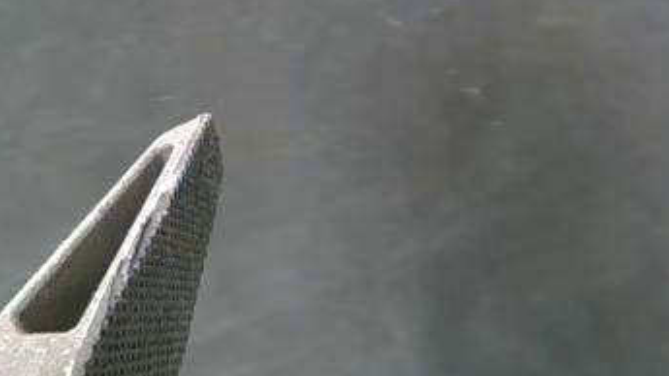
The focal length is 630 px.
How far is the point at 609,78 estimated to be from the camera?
369mm

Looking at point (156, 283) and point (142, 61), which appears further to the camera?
point (142, 61)

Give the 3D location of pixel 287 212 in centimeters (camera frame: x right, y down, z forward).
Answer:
(-2.7, 1.4, 38.5)

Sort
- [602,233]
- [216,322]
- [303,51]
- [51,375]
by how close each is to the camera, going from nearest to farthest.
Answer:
[51,375]
[602,233]
[216,322]
[303,51]

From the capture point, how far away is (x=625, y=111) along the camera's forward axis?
362 millimetres

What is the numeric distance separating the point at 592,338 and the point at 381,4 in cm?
24.4

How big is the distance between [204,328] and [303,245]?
74 mm

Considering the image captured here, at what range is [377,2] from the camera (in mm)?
410

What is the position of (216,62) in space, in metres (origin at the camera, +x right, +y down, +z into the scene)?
(-0.077, -0.083, 0.418)

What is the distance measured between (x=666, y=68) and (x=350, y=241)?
0.22 metres

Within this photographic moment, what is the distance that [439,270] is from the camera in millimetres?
360

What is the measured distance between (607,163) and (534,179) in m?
0.04

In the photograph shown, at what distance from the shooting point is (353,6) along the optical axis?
412 mm

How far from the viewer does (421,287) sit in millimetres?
359

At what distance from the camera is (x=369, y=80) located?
0.40 meters

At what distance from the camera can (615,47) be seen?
0.37 metres

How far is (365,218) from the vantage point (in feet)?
1.23

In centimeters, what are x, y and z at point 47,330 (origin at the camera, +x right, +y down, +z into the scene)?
(-3.7, 1.8, 8.6)

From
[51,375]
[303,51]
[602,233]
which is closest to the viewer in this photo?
[51,375]

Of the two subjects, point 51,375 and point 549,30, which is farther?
point 549,30

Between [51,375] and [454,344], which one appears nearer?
[51,375]

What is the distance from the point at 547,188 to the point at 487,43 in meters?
0.10

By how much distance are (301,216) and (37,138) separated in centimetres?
18.3
